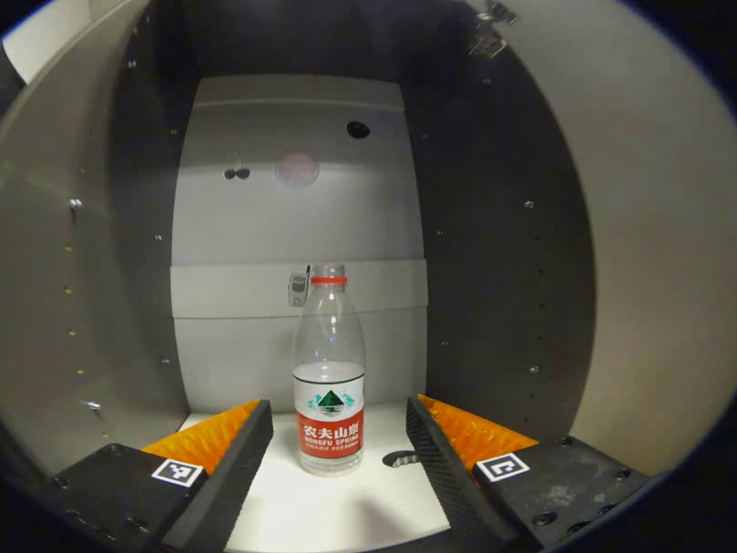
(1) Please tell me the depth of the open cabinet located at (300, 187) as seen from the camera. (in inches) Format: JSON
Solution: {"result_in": 15.0}
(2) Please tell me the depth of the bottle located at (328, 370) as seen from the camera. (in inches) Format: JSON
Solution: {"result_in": 8.9}
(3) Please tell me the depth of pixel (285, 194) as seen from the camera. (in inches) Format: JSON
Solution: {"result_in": 14.7}
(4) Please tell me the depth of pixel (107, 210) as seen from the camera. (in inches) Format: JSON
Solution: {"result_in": 6.4}
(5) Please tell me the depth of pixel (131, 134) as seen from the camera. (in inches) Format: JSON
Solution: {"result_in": 7.0}
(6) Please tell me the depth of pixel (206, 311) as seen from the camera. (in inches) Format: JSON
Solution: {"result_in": 13.1}
